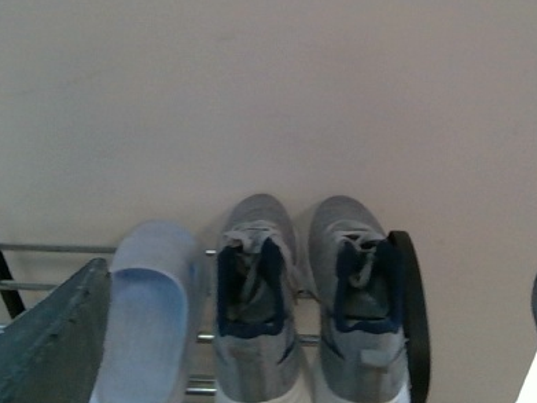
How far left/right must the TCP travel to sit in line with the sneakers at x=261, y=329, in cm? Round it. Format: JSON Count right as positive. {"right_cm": -2}
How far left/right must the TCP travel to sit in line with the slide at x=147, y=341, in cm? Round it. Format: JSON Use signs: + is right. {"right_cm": -13}
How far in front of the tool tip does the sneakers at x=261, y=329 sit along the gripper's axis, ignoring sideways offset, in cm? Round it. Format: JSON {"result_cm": 24}
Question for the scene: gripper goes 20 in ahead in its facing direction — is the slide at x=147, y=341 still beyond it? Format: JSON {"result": false}
